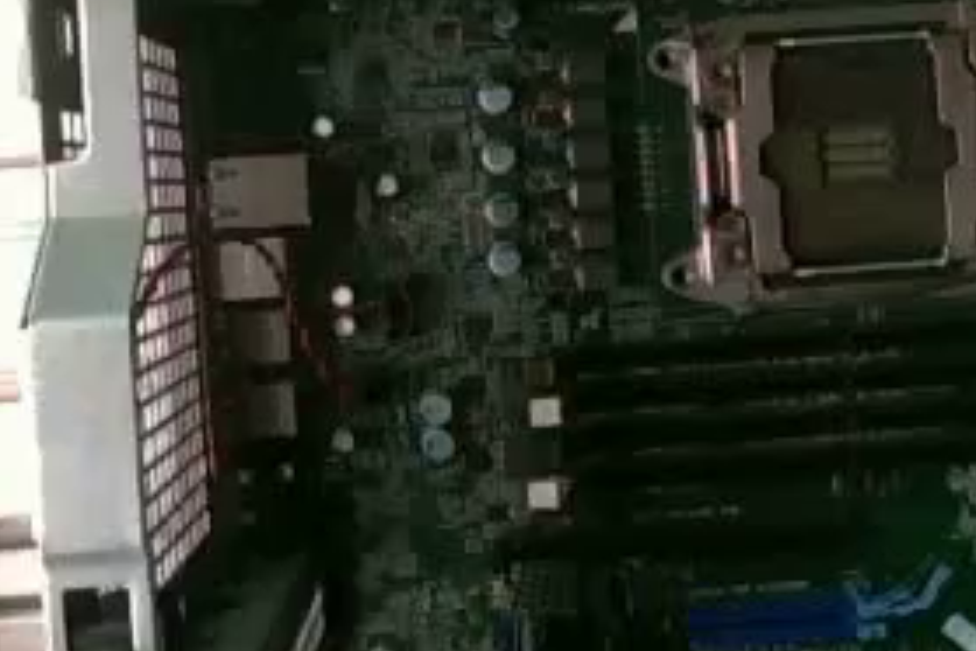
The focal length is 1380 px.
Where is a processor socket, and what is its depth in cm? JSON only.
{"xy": [851, 131], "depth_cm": 35.5}
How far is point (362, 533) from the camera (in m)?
0.355
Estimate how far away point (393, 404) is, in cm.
35.5
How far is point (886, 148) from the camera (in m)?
0.355
